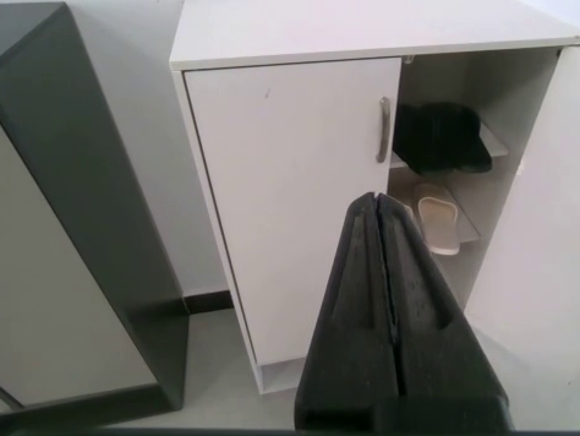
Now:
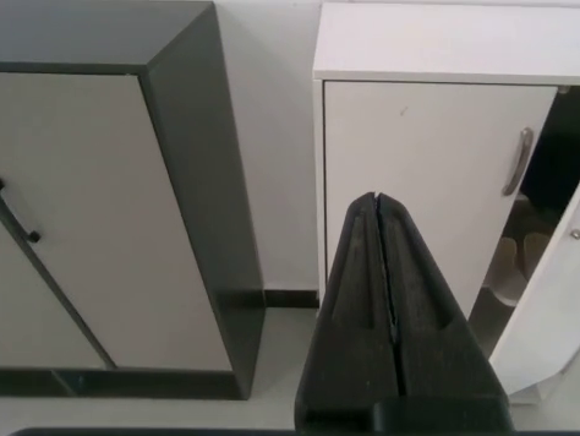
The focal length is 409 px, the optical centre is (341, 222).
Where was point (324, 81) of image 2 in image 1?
[184, 72]
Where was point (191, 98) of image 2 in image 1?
[53, 105]
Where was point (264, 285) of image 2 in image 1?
[183, 293]
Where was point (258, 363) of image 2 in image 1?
[188, 371]
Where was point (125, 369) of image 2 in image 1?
[34, 406]
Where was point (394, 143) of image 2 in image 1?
[266, 126]
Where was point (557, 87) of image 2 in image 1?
[401, 58]
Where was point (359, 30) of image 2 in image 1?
[219, 21]
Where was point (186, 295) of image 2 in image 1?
[88, 311]
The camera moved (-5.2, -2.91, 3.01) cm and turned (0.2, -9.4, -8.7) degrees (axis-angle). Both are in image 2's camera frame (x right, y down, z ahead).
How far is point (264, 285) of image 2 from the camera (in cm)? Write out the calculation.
In image 1: (183, 293)
Lens distortion: small
Without the rotation = (183, 293) rotated by (-0.2, 9.4, 8.7) degrees = (247, 272)
Disparity in x = 247 - 264 = -17 px
Pixels from centre = 247 - 341 = -94 px
Depth = (focal length * move right - pixels from centre * move ahead) / disparity = (409 * (-5.2) - (-94) * 3.01) / (-17) = (-2126.8 - (-282.94)) / (-17) = -1843.86 / (-17) = 108.5 cm
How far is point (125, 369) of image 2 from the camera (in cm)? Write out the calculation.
In image 1: (34, 406)
Lens distortion: small
Without the rotation = (34, 406) rotated by (-0.2, 9.4, 8.7) degrees = (107, 350)
Disparity in y = 350 - 369 = -19 px
Pixels from centre = 350 - 222 = 128 px
Depth = (focal length * move down - pixels from centre * move ahead) / disparity = (409 * (-2.91) - 128 * 3.01) / (-19) = (-1190.19 - 385.28) / (-19) = -1575.47 / (-19) = 82.9 cm
